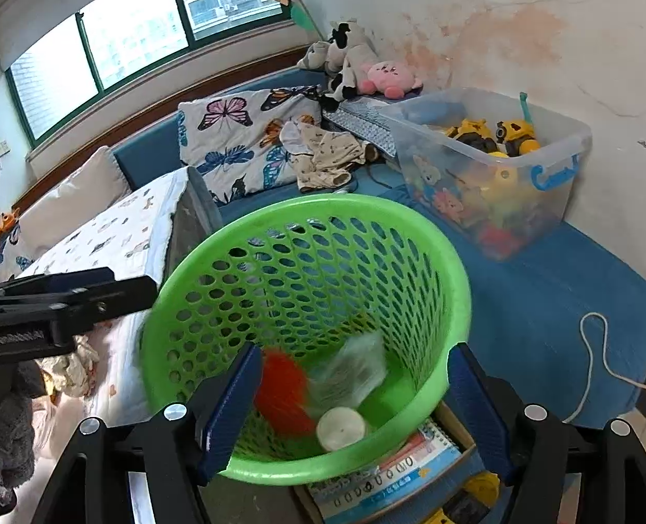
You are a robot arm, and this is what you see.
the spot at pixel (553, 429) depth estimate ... 6 cm
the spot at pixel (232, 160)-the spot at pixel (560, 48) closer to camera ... The spot at pixel (560, 48)
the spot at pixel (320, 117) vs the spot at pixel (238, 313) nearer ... The spot at pixel (238, 313)
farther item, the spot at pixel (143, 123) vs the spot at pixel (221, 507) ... The spot at pixel (143, 123)
